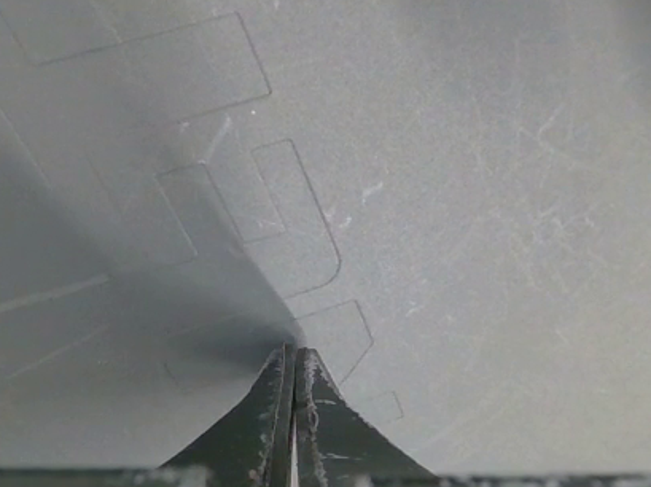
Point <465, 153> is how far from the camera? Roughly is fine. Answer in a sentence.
In this image, the depth of point <465, 153> is roughly 0.15 metres.
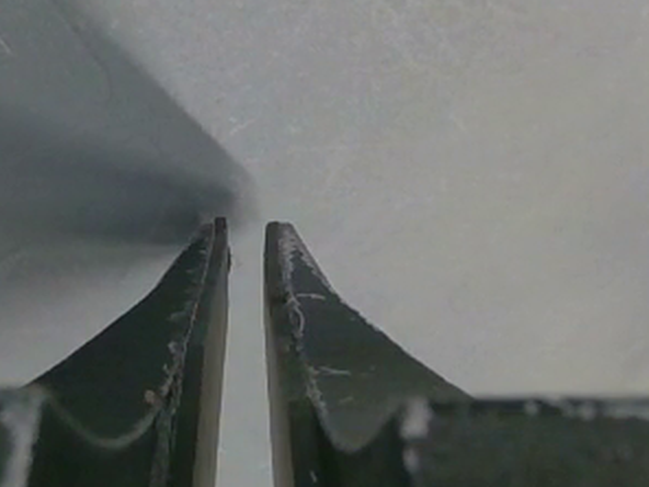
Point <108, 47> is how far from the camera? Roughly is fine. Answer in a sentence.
In this image, the depth of point <108, 47> is roughly 0.12 metres.
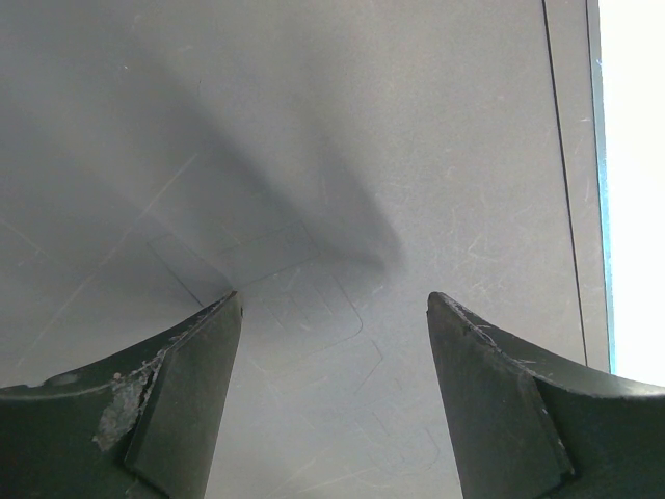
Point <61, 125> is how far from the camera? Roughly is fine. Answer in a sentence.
In this image, the depth of point <61, 125> is roughly 0.11 metres.
